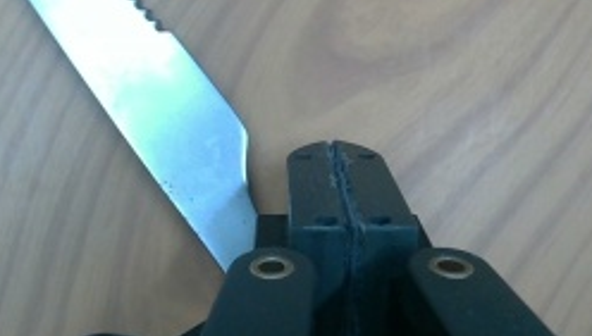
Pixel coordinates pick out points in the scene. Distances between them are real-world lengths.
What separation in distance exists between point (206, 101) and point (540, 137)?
0.077m

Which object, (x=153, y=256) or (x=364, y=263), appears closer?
(x=364, y=263)

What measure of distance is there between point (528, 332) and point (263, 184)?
0.060 m

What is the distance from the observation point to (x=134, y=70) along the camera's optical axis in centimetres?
11.0

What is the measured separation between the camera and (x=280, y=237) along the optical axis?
0.283ft

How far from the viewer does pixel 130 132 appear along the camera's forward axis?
4.22 inches

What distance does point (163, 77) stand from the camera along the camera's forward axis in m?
0.110

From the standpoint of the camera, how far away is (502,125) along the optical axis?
0.395 feet

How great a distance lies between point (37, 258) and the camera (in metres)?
0.103

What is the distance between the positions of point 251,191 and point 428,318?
4.8cm

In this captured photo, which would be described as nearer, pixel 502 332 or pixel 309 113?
pixel 502 332

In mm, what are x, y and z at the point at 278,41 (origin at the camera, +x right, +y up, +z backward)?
(-4, 28, -117)

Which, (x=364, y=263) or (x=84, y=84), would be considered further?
(x=84, y=84)

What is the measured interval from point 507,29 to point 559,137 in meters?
0.028

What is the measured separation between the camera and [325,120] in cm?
11.6

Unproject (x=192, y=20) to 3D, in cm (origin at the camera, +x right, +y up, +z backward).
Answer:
(-2.3, 3.2, -11.6)

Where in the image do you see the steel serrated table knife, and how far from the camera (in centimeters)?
[146,101], 10.9 centimeters

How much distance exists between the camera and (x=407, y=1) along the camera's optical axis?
0.402 ft
